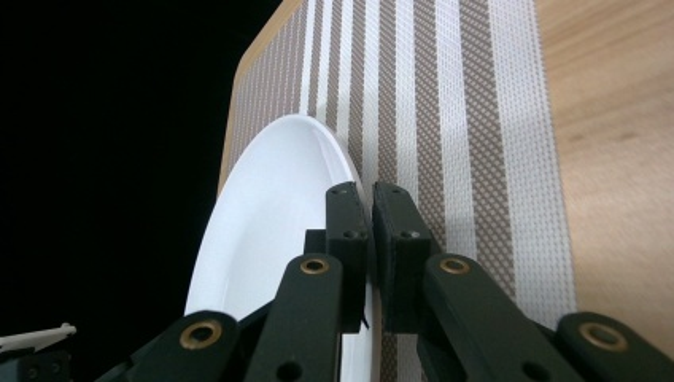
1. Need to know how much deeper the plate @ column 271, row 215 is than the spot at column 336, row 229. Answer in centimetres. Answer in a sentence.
The plate @ column 271, row 215 sits 13.6 cm further back.
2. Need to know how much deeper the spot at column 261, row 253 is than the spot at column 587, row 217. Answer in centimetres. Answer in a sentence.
The spot at column 261, row 253 sits 13.2 cm further back.
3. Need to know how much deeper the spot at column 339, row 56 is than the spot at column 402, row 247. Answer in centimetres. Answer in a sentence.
The spot at column 339, row 56 sits 12.7 cm further back.
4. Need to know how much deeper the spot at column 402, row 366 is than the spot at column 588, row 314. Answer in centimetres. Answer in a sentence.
The spot at column 402, row 366 sits 6.4 cm further back.
